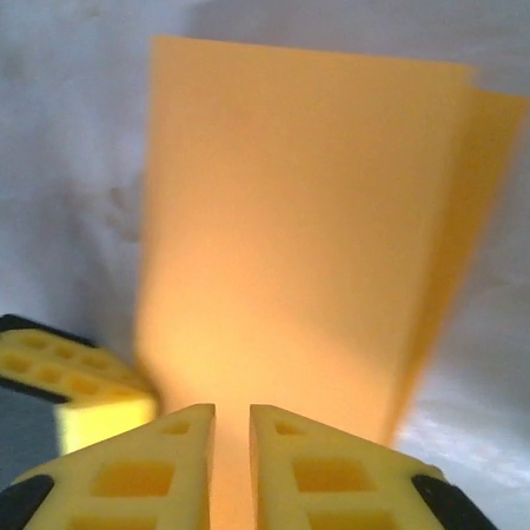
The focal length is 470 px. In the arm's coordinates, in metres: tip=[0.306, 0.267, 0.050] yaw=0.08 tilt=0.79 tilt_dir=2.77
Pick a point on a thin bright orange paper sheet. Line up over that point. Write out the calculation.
Thin bright orange paper sheet: at (323, 185)
Where the gripper would land: (333, 370)
Error right in the image: about 0.000 m
Error up in the image: about 0.048 m
Image right, in the arm's axes = (cos(yaw), sin(yaw)) = (cos(0.08), sin(0.08)) = (0.997, 0.080)
Image up, in the arm's axes = (-sin(yaw), cos(yaw)) = (-0.080, 0.997)
Move = error right * image right + error up * image up = 0.000 * (0.997, 0.080) + 0.048 * (-0.080, 0.997) = (-0.004, 0.048) m
Target = tip + move = (0.306, 0.267) + (-0.004, 0.048) = (0.302, 0.315) m
Length of the move = sqrt((-0.004)^2 + 0.048^2) = 0.048 m
Lined up before moving (within 0.02 m)? 0.048 >= 0.02, so no
